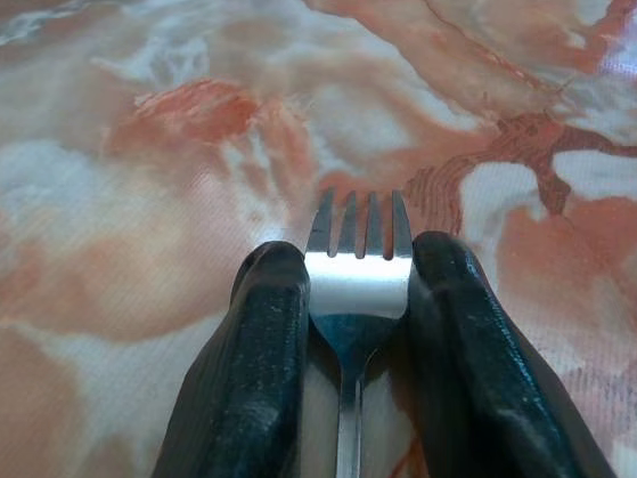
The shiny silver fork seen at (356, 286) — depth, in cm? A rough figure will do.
10
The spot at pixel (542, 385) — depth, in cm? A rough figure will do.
6
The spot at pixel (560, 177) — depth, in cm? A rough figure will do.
14
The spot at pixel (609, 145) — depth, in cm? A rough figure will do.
15
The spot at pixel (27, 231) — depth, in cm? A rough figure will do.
13
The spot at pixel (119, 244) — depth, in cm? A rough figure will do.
13
